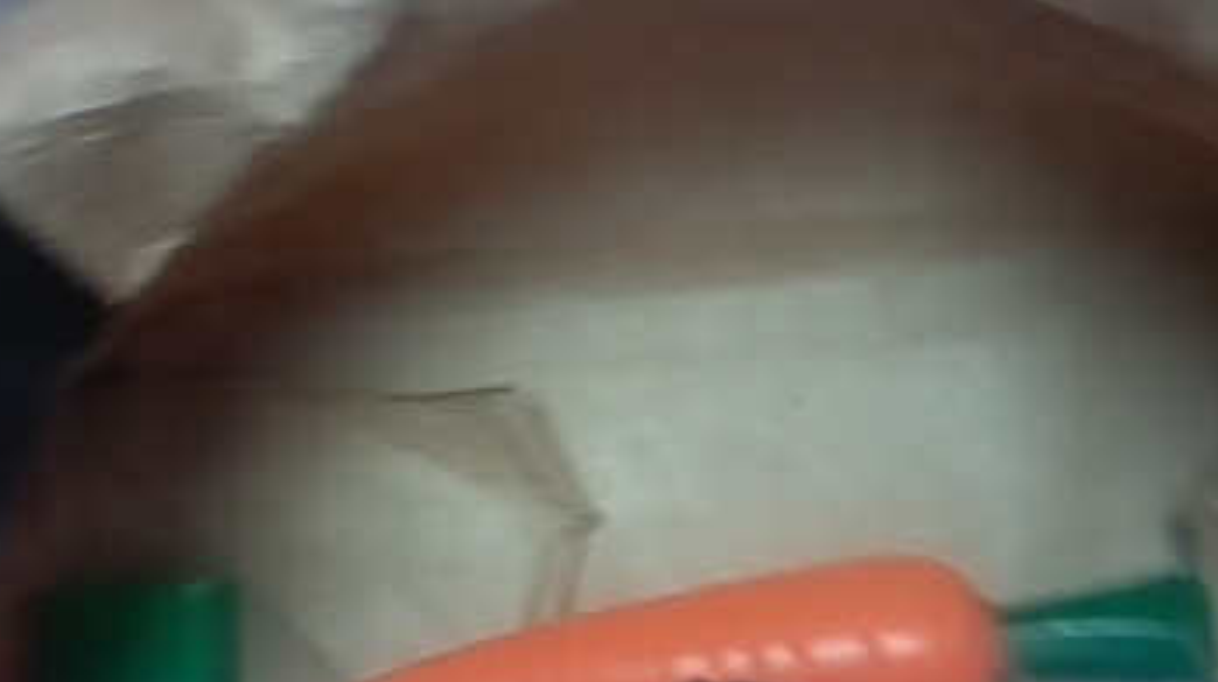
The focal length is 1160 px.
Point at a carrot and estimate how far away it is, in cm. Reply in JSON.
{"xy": [894, 641], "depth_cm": 17.1}
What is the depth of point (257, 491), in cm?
20.0
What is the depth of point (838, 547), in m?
0.190
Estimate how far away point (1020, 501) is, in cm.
18.9
